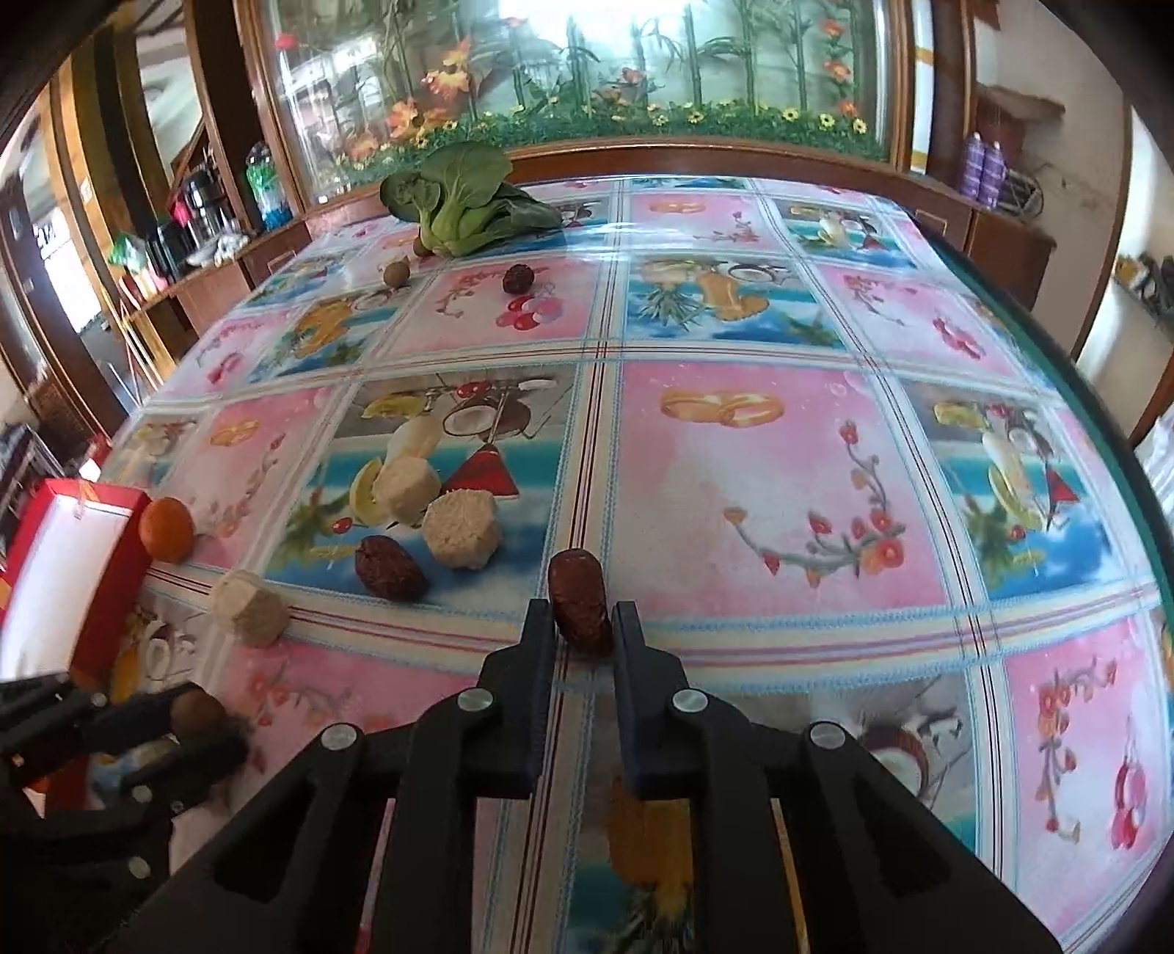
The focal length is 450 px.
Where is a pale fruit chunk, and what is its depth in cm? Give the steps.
Location: (462, 531)
Edge pixels: (462, 489), (462, 567)
Apparent size = 567 - 489 = 78 px
Real size: about 2.6 cm
Depth = focal length * real size / apparent size = 450 * 2.6 / 78 = 15.0 cm
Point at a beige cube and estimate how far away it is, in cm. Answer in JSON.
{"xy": [246, 607], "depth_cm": 12.2}
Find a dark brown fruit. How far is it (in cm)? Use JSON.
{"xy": [385, 568], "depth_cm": 13.7}
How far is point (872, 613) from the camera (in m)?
0.120
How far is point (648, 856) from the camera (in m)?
0.087
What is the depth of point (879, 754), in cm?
9.2
